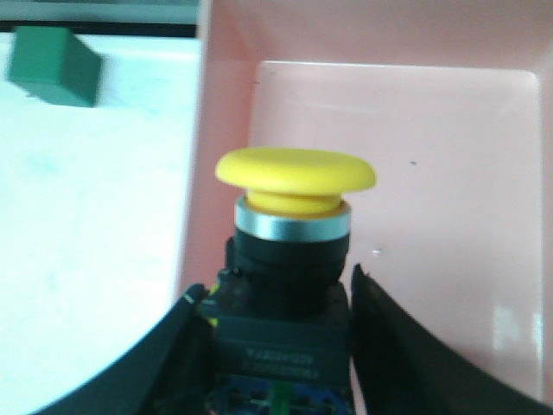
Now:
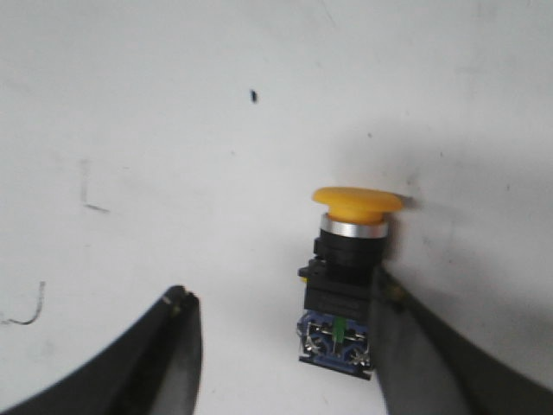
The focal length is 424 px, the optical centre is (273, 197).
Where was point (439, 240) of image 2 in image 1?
[64, 310]
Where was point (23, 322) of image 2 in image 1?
out of view
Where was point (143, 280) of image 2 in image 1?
out of view
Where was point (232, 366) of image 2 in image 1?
out of view
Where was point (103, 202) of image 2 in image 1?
out of view
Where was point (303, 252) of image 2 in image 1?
out of view
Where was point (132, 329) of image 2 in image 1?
on the gripper
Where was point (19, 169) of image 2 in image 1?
out of view
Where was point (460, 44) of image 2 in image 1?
[72, 205]
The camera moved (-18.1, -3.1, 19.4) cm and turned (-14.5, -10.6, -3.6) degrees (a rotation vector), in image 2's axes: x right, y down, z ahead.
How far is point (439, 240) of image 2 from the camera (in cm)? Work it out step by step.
Same point in image 1: (64, 310)
Lens distortion: small
Corrected for the turn = (64, 310) rotated by (14.5, 10.6, 3.6) degrees = (156, 186)
Disparity in x = 156 − 439 = -283 px
Pixels from centre = 156 − 273 = -117 px
Depth = (focal length × move right − pixels from centre × move ahead) ÷ disparity = (424 × (-18.1) − (-117) × 19.4) ÷ (-283) = (-7674.4 − (-2269.8)) ÷ (-283) = -5404.6 ÷ (-283) = 19.1 cm
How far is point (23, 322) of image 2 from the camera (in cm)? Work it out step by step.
Same point in image 1: out of view, so can't triangulate
Depth by eye ≈ 27.7 cm
